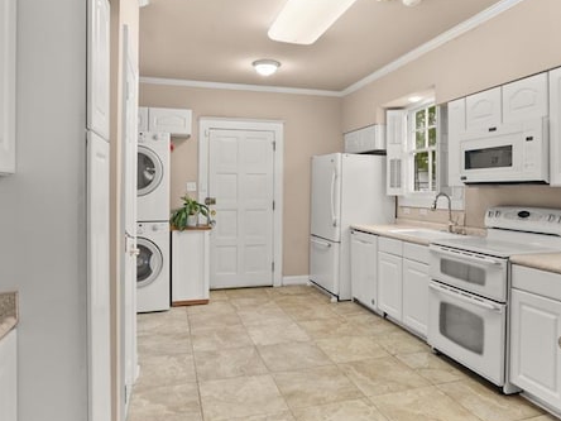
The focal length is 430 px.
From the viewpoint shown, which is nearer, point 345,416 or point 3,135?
point 3,135

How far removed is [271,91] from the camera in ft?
19.1

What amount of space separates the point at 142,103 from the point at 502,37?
407cm

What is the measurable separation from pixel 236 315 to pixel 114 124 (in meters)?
2.90

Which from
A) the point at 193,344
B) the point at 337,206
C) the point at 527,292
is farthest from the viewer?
the point at 337,206

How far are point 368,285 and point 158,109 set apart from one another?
306 centimetres

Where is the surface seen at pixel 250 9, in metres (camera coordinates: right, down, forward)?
(-0.23, -1.56, 3.34)

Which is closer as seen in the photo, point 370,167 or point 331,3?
point 331,3

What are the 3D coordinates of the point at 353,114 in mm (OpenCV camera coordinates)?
(968, -1277, 5694)

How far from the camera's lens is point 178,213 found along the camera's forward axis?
4.85 m

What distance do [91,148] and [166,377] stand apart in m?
2.03

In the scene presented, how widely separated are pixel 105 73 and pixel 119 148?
16.4 inches

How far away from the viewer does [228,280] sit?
18.8ft

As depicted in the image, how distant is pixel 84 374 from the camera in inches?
59.5

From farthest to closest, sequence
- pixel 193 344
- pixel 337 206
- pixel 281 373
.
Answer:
1. pixel 337 206
2. pixel 193 344
3. pixel 281 373

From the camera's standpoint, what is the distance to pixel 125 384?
252 cm

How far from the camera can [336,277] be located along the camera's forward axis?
500 cm

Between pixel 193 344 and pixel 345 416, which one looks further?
pixel 193 344

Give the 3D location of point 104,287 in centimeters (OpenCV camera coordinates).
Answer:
(-70, 31, 177)

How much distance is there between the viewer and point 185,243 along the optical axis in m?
4.84

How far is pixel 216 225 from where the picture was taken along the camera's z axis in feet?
18.6

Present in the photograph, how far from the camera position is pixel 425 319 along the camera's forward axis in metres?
3.52

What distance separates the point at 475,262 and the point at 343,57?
2.59 m
